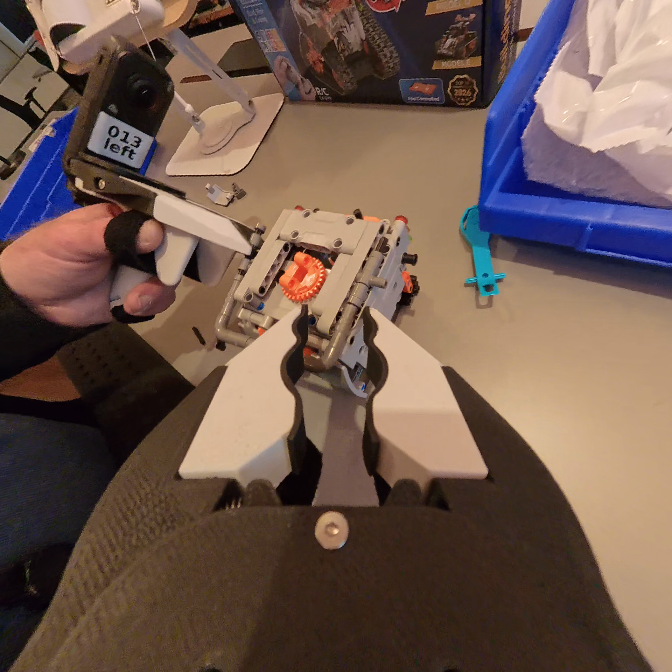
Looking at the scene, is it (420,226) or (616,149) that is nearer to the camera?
(616,149)

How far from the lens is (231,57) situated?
2.008 feet

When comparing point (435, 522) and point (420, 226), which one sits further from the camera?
point (420, 226)

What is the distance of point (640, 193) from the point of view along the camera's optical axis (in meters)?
0.189

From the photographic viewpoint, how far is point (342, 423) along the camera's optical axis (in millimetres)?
234

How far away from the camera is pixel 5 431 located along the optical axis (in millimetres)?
232

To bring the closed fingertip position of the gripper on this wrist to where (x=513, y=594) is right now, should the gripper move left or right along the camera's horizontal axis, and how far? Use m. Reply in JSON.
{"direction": "right", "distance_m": 0.026}

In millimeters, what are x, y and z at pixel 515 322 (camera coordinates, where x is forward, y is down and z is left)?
(209, -10, -133)

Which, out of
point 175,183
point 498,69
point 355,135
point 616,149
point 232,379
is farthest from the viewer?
point 175,183

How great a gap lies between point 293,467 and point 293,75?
1.712 ft

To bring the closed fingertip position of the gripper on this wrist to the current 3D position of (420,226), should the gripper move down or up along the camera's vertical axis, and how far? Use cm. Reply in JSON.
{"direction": "up", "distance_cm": 9.0}

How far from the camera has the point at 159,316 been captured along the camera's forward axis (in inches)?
15.15

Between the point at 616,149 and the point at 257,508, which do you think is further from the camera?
the point at 616,149

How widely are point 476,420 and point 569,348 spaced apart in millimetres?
167

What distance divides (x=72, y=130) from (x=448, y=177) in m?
0.320

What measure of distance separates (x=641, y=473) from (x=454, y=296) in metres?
0.152

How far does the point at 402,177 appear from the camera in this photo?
302mm

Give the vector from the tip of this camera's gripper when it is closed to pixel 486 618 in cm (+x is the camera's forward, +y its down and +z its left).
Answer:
(-11.2, 5.5, -2.1)

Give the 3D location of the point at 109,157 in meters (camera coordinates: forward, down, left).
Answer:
(0.228, -0.144, 0.183)

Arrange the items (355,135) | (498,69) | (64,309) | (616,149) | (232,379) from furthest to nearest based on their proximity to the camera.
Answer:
(355,135) > (498,69) > (64,309) > (616,149) > (232,379)

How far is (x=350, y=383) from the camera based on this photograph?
0.560ft

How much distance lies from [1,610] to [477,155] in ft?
1.590

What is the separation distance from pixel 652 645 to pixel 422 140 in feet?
1.333

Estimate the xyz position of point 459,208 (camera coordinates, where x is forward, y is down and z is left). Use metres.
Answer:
(0.262, -0.119, -0.114)

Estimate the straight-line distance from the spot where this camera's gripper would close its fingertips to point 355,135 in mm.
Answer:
315

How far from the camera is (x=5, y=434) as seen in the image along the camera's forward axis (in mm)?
230

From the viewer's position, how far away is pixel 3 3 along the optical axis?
148.90 inches
